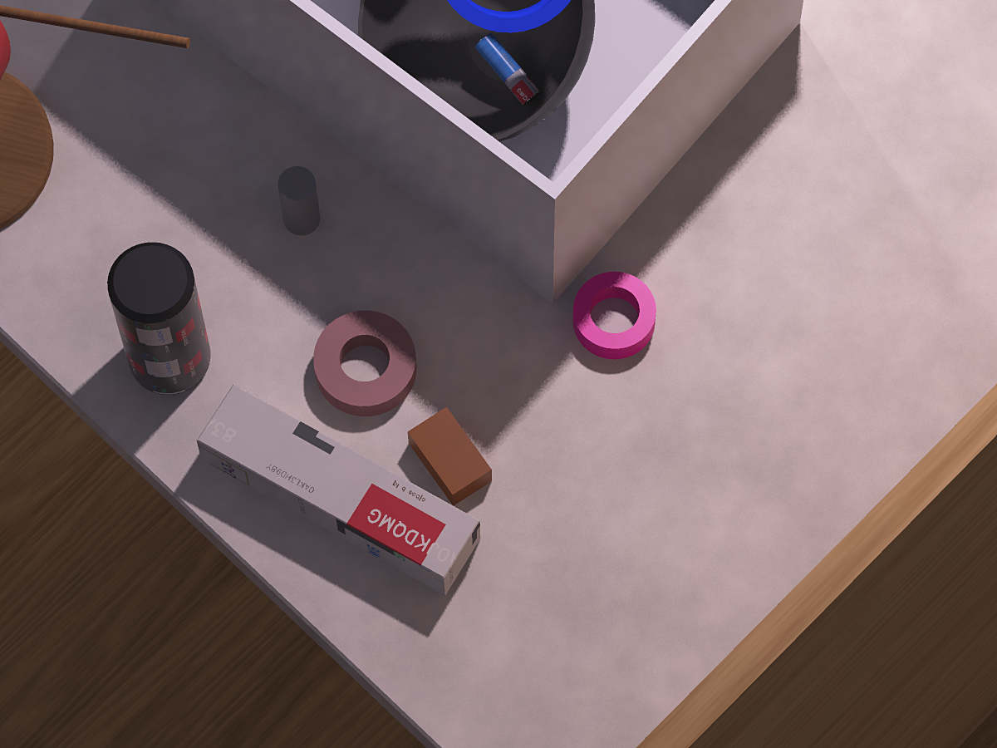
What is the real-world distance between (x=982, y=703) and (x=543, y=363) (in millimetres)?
728

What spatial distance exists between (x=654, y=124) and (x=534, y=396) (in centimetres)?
19.4

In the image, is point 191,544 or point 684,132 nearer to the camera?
point 684,132

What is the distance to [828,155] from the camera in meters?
2.412

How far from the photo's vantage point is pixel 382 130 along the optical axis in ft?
7.676

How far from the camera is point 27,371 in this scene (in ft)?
10.352

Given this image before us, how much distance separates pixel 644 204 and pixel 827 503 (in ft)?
0.771

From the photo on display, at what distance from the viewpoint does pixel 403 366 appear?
234.2 cm

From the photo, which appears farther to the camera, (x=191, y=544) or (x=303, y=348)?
(x=191, y=544)

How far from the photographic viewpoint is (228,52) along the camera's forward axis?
243.3 centimetres

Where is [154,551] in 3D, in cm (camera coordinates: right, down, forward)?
(-28.9, 14.9, 309.7)

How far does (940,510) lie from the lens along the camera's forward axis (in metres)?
2.052

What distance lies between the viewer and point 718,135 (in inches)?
95.19

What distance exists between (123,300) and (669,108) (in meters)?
0.363

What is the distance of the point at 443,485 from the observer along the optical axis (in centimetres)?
231.9

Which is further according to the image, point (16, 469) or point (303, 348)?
point (16, 469)

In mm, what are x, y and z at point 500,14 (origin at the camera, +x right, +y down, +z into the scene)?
(1, -226, 2313)
